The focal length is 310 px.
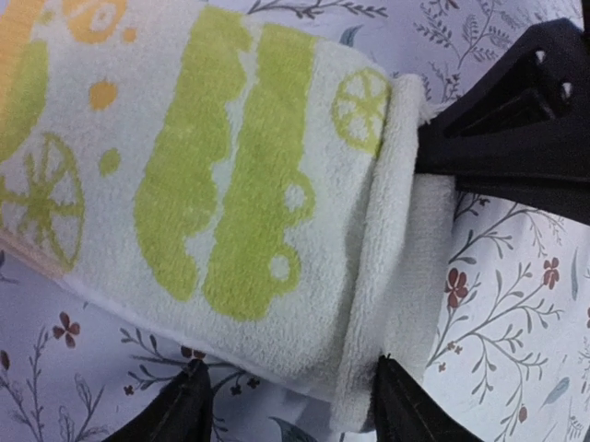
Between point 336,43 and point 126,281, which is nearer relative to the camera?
point 126,281

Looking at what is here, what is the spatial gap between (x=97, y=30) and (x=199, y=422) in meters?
0.15

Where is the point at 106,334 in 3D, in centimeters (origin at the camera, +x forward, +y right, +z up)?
(9.2, -6.5, -4.2)

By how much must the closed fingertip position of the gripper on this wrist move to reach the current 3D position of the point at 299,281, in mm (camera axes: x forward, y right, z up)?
(1, 2, 32)

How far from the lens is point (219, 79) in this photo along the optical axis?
0.324ft

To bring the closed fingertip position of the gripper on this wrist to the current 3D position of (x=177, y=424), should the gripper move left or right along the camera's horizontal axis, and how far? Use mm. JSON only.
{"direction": "left", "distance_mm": 29}

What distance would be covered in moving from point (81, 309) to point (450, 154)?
0.458 feet

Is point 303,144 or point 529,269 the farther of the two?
point 529,269

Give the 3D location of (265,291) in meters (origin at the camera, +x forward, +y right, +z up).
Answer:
(0.093, -0.008, -0.023)

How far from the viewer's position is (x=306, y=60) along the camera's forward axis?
106 millimetres

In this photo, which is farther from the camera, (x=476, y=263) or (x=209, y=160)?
(x=476, y=263)

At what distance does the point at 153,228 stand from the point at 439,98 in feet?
0.45

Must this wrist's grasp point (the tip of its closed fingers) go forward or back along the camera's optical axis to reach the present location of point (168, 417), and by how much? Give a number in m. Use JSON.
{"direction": "back", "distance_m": 0.033}

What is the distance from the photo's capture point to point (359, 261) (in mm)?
98

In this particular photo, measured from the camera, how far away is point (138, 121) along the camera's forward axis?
0.09m

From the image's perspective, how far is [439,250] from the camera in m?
0.10

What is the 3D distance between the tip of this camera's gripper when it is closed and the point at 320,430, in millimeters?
29

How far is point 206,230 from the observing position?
0.306 ft

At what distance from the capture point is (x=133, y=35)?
97mm

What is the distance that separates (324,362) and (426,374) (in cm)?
5.0

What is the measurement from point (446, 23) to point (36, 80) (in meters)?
0.21

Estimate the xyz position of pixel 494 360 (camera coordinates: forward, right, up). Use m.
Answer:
(0.114, 0.093, -0.066)

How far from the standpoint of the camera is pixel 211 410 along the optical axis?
9.2 cm

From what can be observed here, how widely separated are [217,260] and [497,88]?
116 millimetres

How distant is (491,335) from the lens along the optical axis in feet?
0.38
